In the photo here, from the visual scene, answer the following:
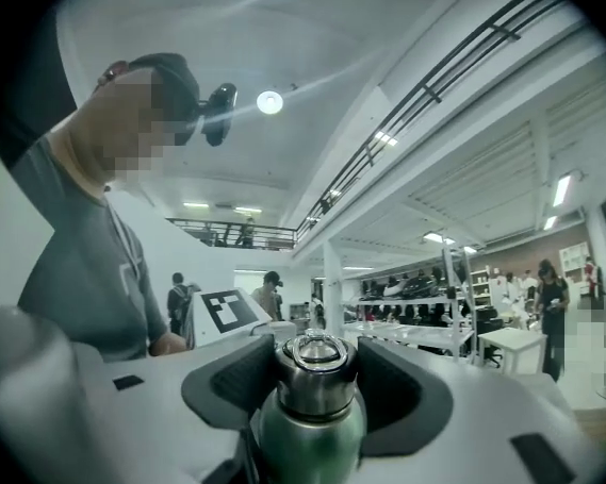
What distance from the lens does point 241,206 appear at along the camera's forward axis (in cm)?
703.2

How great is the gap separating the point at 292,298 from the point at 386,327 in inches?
182.75

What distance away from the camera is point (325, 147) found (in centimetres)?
407.5

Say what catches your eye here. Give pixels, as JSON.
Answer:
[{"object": "steel lid", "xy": [313, 376]}]

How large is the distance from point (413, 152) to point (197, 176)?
624.5 cm

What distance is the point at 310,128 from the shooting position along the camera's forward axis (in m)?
3.570

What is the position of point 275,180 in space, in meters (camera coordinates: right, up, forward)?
(-0.983, 2.175, 5.545)

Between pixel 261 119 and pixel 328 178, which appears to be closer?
pixel 261 119

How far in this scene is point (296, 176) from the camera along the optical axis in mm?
5314

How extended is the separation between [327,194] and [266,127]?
2.288 m

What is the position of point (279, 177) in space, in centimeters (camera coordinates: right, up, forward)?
(-81.2, 222.0, 537.3)

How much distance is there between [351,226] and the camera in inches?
101.80

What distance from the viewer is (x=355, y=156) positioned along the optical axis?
8.905 ft

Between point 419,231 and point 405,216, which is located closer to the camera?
point 405,216

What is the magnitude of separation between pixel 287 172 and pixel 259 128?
5.744 feet

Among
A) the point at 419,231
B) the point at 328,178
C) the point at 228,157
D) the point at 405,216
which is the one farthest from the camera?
the point at 328,178

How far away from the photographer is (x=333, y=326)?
103.04 inches

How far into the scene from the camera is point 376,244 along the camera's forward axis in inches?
165.29
